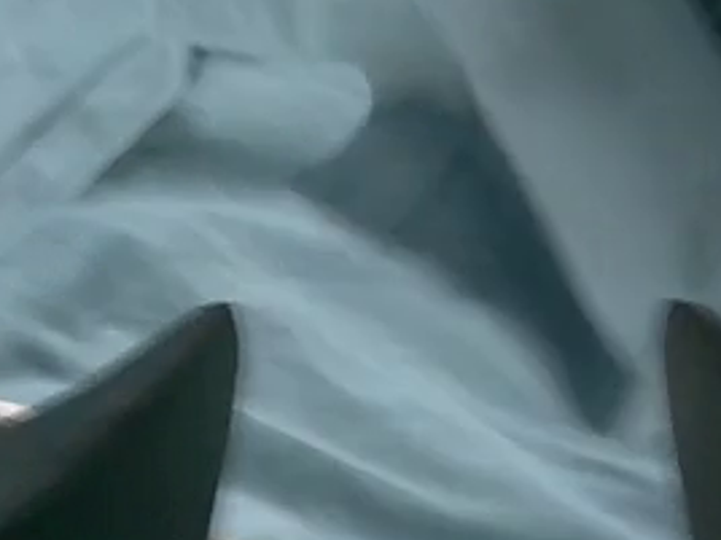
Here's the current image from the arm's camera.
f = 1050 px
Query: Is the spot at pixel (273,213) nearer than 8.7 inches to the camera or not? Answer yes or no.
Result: no
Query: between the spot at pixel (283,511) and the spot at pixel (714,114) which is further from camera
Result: the spot at pixel (283,511)
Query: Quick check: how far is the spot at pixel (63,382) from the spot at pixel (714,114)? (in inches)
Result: around 15.6 inches
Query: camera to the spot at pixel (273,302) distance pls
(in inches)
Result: around 13.1 inches
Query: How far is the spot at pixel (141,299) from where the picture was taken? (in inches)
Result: around 15.8 inches
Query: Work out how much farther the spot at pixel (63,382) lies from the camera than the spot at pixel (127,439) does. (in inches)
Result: around 15.3 inches
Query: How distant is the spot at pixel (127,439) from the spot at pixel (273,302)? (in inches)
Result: around 9.0 inches
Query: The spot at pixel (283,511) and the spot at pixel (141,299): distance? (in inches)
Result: around 3.8 inches
